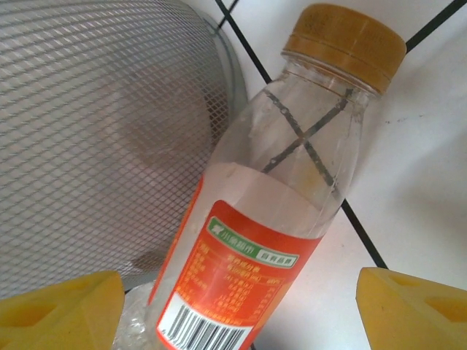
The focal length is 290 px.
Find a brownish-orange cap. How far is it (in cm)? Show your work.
Location: (344, 45)
Edges: (298, 21), (399, 65)
Size in pixels = √((399 - 298)² + (65 - 21)²) = 110 px
Physical size ≈ 3.6 cm
Distance from the camera = focal length × physical size / size in pixels = 290 × 3.6 / 110 = 9.5 cm
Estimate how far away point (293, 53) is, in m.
0.10
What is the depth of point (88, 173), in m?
0.11
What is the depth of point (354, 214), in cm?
12.9
